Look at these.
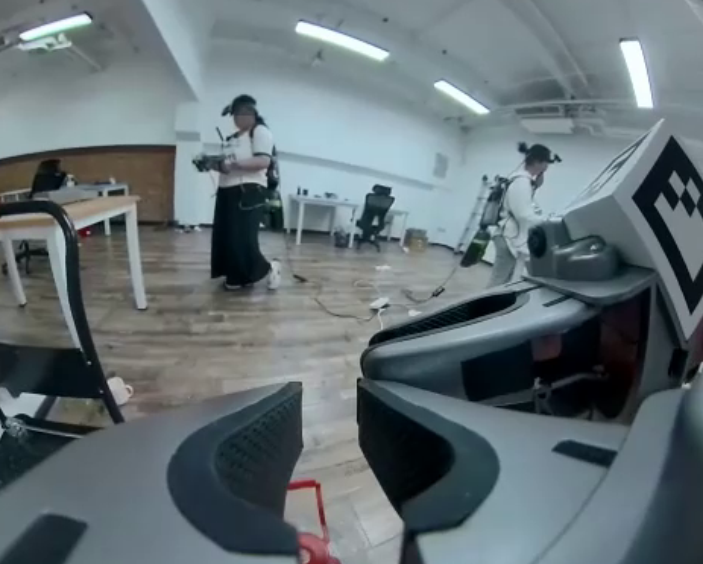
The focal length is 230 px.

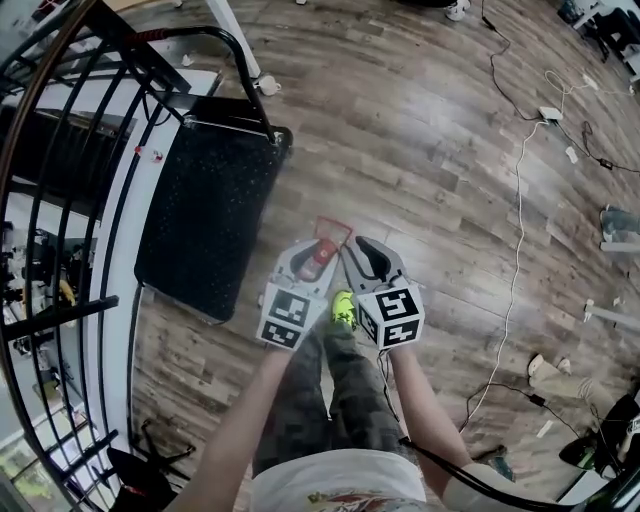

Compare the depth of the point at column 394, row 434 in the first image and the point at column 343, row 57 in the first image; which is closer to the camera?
the point at column 394, row 434 in the first image
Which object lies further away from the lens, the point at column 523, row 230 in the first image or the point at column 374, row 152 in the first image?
the point at column 374, row 152 in the first image
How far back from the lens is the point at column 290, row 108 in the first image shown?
3.23 m
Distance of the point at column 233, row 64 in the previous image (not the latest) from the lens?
2.52 m
